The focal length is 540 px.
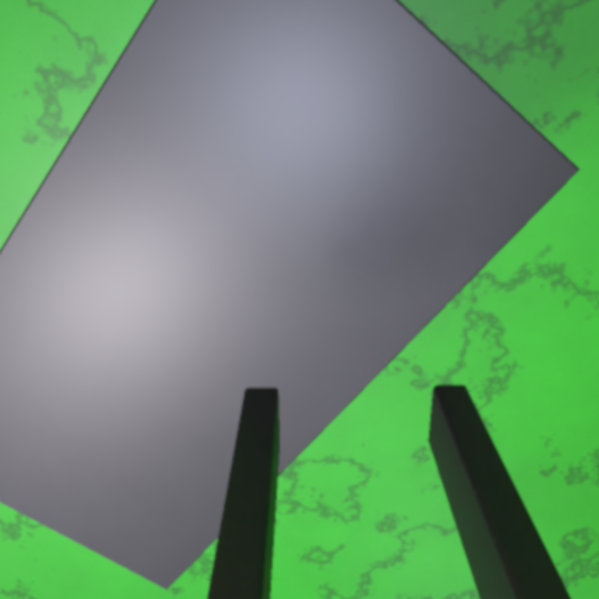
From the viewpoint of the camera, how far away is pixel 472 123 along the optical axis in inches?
5.09

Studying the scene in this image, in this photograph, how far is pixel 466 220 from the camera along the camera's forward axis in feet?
0.459

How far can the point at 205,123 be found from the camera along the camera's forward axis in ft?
0.434

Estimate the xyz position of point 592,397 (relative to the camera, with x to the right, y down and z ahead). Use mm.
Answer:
(131, 44, 238)

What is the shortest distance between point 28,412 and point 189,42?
120mm

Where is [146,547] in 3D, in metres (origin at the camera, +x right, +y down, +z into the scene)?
(-0.053, 0.085, 0.194)

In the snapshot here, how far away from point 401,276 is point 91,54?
0.440ft

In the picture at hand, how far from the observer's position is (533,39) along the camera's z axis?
0.178 meters

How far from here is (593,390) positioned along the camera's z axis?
0.236m

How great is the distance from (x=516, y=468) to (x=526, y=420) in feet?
0.090

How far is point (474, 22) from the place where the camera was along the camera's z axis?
0.176 meters

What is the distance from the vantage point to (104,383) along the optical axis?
16.6 centimetres

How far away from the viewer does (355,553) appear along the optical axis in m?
0.283
